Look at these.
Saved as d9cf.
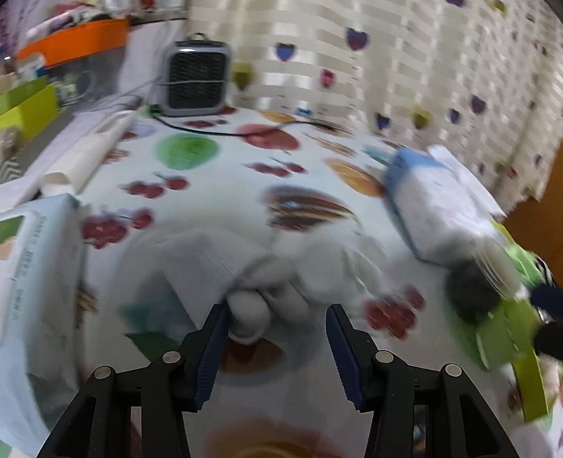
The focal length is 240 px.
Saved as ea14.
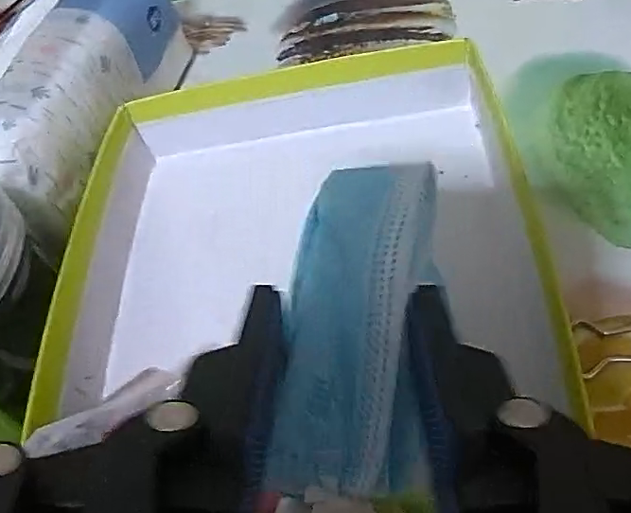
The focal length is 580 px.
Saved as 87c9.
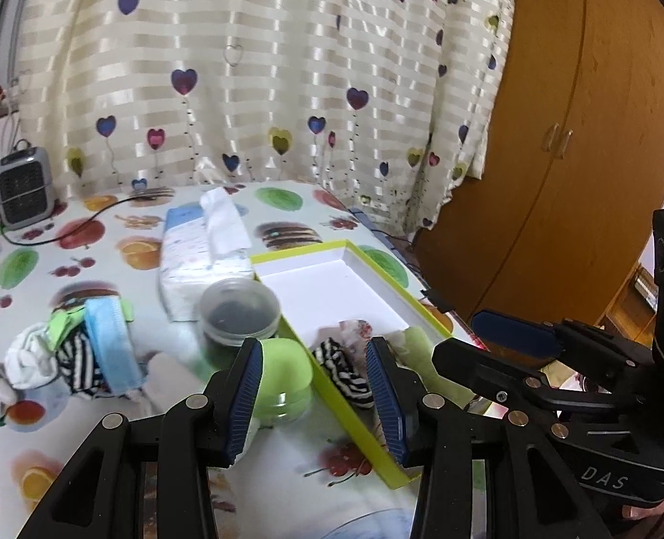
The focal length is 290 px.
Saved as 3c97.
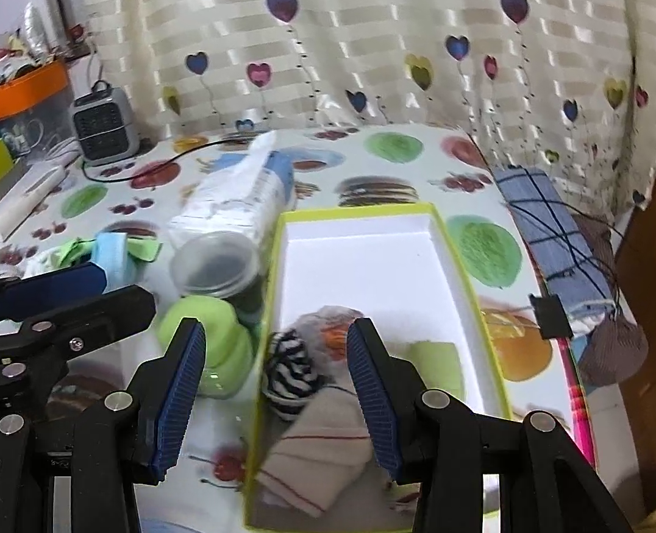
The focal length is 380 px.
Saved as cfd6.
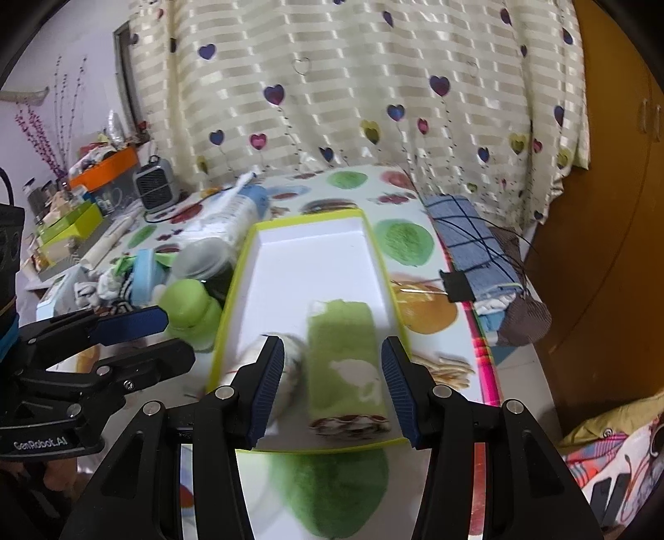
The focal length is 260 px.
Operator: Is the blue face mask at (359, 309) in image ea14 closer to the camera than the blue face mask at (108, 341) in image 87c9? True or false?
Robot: true
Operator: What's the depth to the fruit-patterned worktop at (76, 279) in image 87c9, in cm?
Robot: 25.9
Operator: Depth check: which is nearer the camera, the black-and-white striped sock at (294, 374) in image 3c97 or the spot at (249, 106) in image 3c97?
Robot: black-and-white striped sock at (294, 374) in image 3c97
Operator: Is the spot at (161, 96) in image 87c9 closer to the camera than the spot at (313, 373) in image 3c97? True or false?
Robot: false
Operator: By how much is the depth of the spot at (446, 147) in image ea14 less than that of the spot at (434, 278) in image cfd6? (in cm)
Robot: 4.9
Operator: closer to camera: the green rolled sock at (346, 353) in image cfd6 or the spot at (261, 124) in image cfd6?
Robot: green rolled sock at (346, 353) in image cfd6
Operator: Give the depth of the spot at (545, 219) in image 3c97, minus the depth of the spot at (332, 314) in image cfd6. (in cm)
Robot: 43.9
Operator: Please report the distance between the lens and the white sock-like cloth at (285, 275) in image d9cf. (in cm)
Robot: 11.9
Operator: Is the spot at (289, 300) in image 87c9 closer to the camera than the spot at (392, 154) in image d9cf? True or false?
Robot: true
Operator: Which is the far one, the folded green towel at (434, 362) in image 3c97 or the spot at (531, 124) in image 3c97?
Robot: spot at (531, 124) in image 3c97
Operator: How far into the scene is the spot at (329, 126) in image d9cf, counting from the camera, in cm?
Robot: 44.2
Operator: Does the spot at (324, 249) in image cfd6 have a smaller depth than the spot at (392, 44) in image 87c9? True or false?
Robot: true
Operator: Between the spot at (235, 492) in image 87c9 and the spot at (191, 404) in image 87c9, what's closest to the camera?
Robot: spot at (191, 404) in image 87c9
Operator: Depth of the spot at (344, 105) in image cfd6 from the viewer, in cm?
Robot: 56.7
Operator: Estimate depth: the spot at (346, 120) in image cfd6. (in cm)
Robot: 60.0
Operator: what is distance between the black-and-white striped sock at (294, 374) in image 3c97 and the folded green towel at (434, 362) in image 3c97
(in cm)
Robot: 8.8
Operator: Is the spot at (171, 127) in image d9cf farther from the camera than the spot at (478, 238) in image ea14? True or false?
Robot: true
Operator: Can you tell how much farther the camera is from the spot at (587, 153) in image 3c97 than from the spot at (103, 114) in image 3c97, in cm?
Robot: 16.6
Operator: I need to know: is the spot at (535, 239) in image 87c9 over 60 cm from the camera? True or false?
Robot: true
